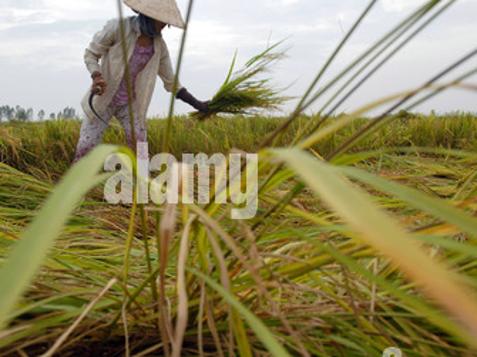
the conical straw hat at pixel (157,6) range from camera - 3.0 m
